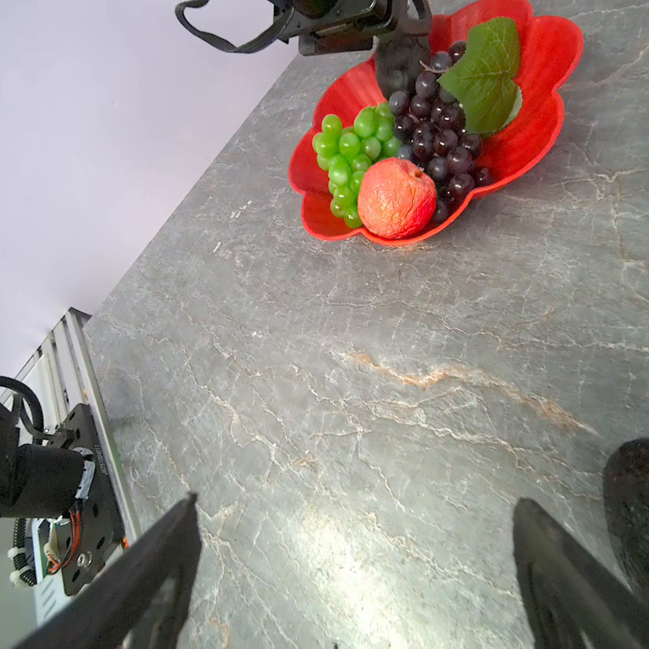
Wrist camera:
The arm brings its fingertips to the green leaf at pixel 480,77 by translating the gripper 103 millimetres to the right, 113 millimetres up and 269 millimetres forward.
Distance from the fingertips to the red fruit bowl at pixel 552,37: 342 millimetres.
